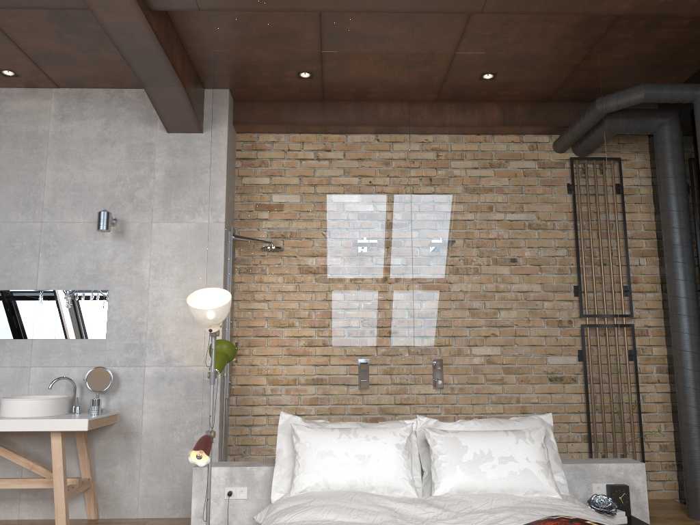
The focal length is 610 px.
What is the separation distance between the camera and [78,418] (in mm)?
4092

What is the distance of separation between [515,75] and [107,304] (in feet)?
11.6

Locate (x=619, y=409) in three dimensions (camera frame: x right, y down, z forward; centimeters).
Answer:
(181, 99, 406)

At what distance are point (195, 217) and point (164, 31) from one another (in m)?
1.50

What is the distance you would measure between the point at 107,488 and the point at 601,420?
3556 mm

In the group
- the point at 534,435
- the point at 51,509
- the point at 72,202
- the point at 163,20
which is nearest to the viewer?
the point at 534,435

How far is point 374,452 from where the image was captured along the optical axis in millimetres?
3401

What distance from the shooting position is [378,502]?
3.10 meters

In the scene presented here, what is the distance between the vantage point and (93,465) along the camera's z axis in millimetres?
4517

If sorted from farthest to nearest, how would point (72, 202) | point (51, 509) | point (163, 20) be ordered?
point (72, 202)
point (51, 509)
point (163, 20)

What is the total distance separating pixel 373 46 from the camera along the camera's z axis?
435 cm

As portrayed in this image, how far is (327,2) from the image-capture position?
343cm

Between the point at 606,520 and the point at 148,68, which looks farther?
the point at 148,68

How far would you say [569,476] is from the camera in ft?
12.4

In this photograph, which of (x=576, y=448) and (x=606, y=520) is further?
(x=576, y=448)

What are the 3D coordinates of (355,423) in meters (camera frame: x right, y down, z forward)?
(0.04, 0.99, 3.74)

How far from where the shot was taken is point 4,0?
134 inches

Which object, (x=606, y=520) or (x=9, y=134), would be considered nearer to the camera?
(x=606, y=520)

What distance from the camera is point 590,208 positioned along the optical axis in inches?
168

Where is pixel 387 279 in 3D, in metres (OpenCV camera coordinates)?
(0.26, 0.11, 4.16)

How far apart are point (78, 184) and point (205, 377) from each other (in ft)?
6.64

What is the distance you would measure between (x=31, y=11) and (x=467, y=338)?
11.7 ft

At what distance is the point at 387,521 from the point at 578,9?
3.00 m
